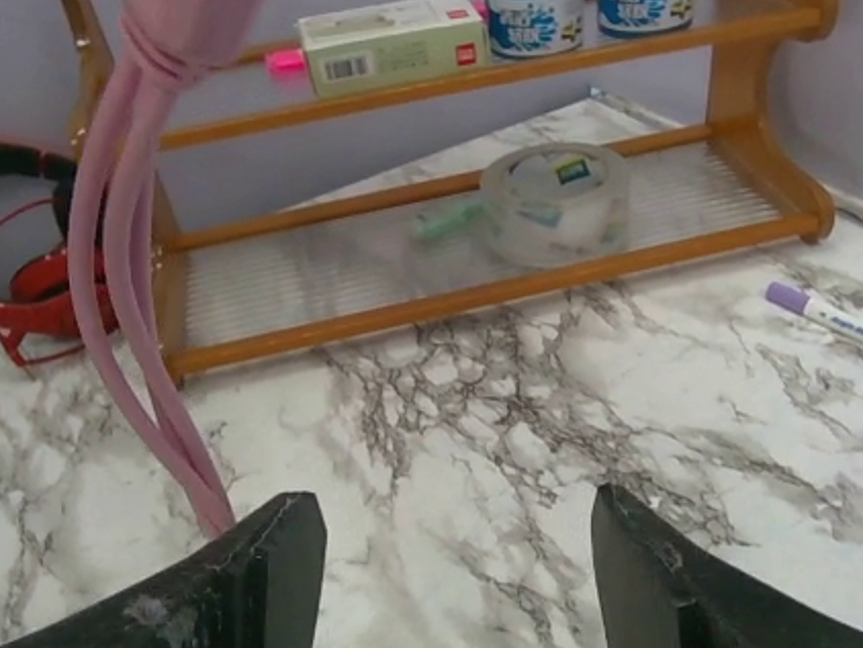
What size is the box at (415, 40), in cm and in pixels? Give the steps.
Real size ≈ 11.2 cm
Edges: (306, 59), (486, 28)
Size in pixels = √((486 - 306)² + (59 - 28)²) = 183 px
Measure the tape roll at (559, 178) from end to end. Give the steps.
Real size ≈ 10.5 cm
Edges: (485, 205), (628, 205)
Size in pixels = 628 - 485 = 143 px
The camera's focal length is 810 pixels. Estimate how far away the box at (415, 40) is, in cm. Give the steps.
Depth = focal length × real size / size in pixels = 810 × 11.2 / 183 = 49.6 cm
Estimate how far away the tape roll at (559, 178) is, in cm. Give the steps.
Depth = focal length × real size / size in pixels = 810 × 10.5 / 143 = 59.5 cm
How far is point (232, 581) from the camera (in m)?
0.098
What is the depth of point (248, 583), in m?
0.103
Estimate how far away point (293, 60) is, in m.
0.545
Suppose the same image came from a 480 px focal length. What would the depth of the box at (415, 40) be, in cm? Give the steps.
Depth = focal length × real size / size in pixels = 480 × 11.2 / 183 = 29.4 cm
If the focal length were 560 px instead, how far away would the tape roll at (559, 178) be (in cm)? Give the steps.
Depth = focal length × real size / size in pixels = 560 × 10.5 / 143 = 41.1 cm
